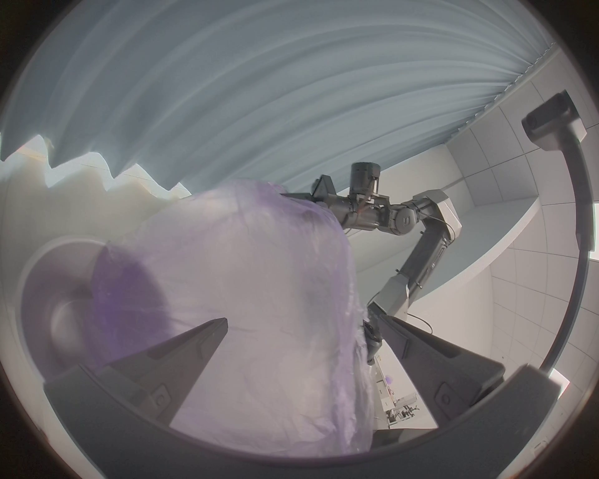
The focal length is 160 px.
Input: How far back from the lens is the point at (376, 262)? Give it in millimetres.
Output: 1990
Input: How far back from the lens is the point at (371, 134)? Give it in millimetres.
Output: 831
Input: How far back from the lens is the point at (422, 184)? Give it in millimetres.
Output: 1708
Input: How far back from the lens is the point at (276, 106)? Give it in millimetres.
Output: 414
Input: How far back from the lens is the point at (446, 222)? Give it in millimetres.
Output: 287
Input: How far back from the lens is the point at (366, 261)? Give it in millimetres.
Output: 2014
